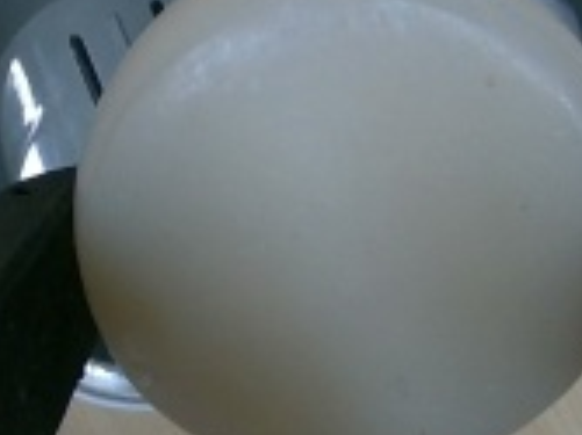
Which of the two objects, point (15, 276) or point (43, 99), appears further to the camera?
point (43, 99)

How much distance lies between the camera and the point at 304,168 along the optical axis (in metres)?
0.08

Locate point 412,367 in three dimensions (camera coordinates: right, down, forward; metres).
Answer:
(0.013, 0.016, 0.085)

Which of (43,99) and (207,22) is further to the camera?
(43,99)

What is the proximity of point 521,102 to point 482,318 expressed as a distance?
2.4 centimetres

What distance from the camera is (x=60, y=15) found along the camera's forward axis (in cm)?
13.6

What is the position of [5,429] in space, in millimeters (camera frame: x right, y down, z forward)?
(-26, 19, 70)

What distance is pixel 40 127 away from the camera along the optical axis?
14.0cm

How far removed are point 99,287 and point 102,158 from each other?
0.052 ft

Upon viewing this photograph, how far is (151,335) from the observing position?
0.282 ft

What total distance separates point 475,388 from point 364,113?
0.04 meters

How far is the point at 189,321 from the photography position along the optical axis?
8.4 centimetres

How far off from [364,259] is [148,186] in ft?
0.08

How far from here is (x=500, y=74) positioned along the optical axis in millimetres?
73

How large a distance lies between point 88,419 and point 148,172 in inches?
5.35

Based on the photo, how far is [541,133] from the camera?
75 mm

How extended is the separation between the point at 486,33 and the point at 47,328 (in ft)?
0.17

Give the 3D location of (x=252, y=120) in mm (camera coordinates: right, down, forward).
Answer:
(-4, -10, 74)

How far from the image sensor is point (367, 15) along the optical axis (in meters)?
0.07

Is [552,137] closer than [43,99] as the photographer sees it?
Yes

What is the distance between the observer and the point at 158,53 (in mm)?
75
